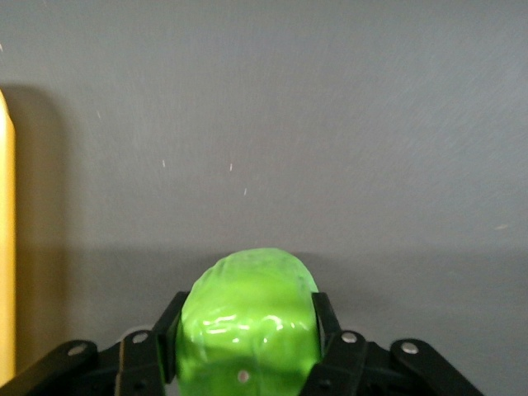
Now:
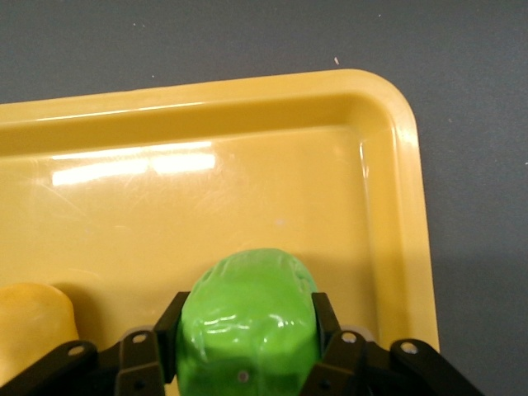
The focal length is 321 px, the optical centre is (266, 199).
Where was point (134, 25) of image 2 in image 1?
out of view
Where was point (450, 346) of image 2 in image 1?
[76, 331]
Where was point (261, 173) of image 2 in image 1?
out of view
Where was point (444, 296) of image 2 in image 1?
[75, 285]
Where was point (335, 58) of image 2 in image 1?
[0, 47]
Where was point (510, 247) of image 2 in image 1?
[140, 247]
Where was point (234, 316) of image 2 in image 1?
moved
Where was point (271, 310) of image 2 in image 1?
moved
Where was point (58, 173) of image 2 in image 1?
out of view
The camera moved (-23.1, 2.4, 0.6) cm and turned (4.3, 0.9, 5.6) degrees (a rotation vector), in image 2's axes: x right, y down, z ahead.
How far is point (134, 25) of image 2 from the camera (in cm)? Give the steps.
Match in image 1: out of view, so can't triangulate
Depth by eye ≈ 21.3 cm
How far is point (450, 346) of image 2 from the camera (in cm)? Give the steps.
Match in image 1: (76, 331)
Lens distortion: small
Without the rotation = (76, 331) rotated by (-4.3, -0.9, -5.6) degrees = (78, 381)
Disparity in x = 78 - 450 = -372 px
Pixels from centre = 78 - 266 = -188 px
Depth = (focal length · move right - pixels from centre · move ahead) / disparity = (321 · (-23.1) - (-188) · 0.6) / (-372) = (-7415.1 - (-112.8)) / (-372) = -7302.3 / (-372) = 19.6 cm
